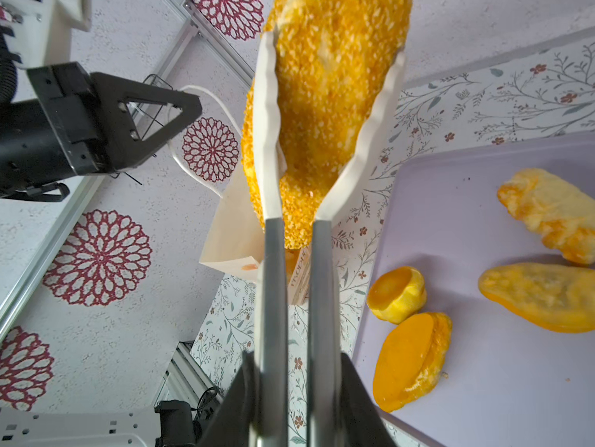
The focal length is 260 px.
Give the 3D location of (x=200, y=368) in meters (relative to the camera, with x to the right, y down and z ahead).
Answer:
(-0.233, 0.325, 0.632)

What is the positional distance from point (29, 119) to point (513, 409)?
0.49 m

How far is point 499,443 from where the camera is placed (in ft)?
0.88

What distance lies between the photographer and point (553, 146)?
34.1 centimetres

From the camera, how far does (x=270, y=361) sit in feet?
0.24

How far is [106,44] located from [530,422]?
35.83 inches

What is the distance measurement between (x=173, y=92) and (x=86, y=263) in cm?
54.4

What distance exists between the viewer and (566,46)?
38.7 centimetres

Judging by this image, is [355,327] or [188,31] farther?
[188,31]

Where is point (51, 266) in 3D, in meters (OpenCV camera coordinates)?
(-0.515, 0.084, 0.547)

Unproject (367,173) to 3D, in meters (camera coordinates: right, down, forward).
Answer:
(0.028, -0.019, 0.103)

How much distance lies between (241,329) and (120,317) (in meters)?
0.31

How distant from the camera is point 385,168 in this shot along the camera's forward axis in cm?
51.6

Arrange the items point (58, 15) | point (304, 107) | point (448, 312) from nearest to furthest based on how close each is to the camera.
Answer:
1. point (304, 107)
2. point (58, 15)
3. point (448, 312)

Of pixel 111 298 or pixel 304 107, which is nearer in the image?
pixel 304 107

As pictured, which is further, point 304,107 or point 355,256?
point 355,256

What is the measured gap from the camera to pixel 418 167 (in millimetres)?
463

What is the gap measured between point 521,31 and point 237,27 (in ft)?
2.00

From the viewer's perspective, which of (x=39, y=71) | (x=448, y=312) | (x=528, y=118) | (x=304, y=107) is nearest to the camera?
(x=304, y=107)

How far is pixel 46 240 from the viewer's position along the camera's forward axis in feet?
1.69

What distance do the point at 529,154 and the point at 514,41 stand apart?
0.24 meters

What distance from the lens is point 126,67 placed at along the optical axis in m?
0.60

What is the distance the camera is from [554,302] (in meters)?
0.25
